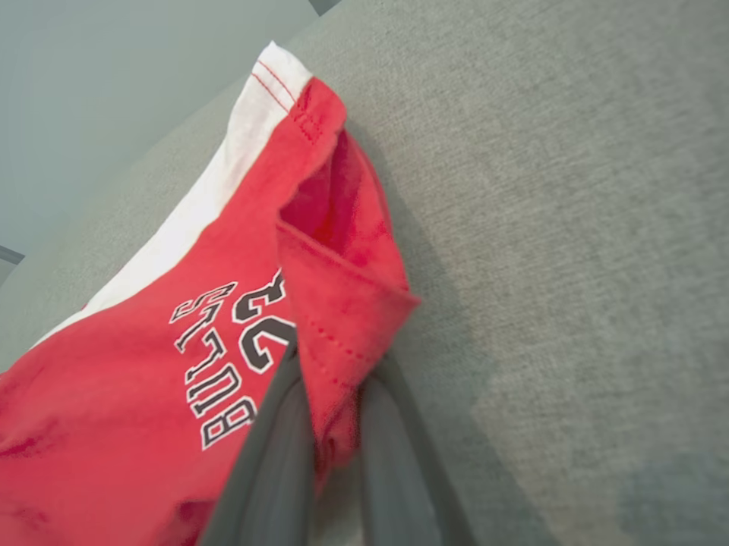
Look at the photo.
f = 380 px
### Find which of point (210, 415) and point (153, 198) lies farther from the camera.
point (153, 198)

### How far from the camera would you say point (542, 241) is (m)?
0.104

### Need depth of point (76, 347) from the camera. Give it in m.
0.157

### Depth estimate for point (64, 164), please. Give it in m.
0.676

### Kindly provide the distance between point (542, 241) and point (601, 139). Give it in m.
0.033

